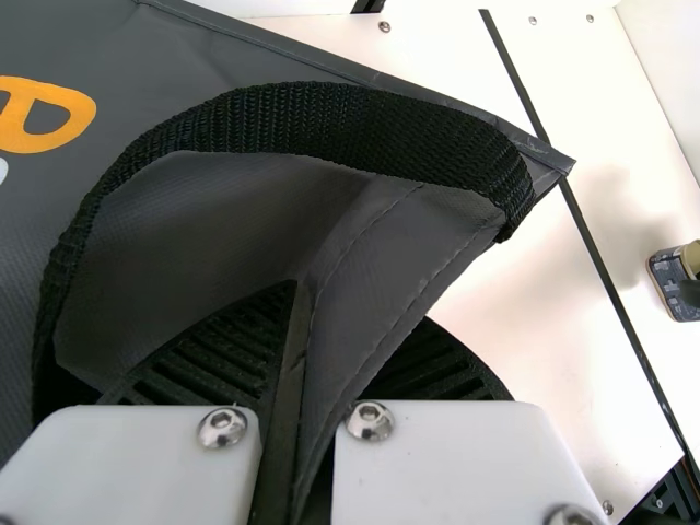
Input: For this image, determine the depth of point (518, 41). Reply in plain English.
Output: From the lens, point (518, 41) is about 22.1 in away.
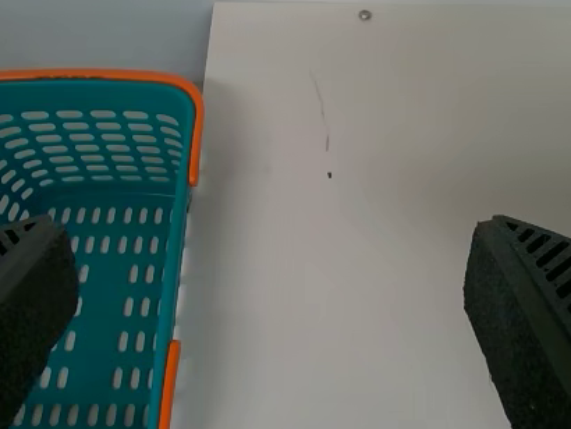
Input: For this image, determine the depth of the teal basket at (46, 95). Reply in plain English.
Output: From the lens, the teal basket at (46, 95) is about 20.7 in away.
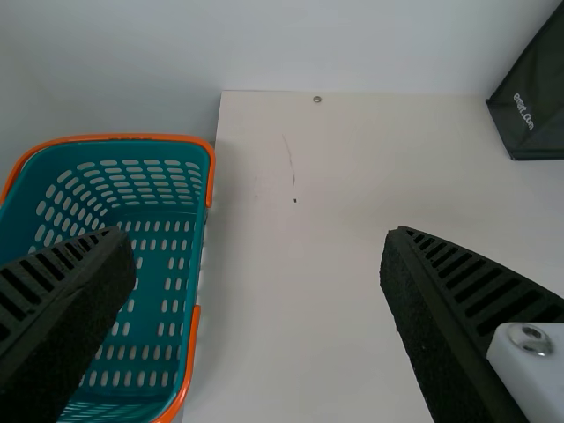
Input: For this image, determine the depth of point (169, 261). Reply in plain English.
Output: From the lens, point (169, 261) is about 23.8 in away.
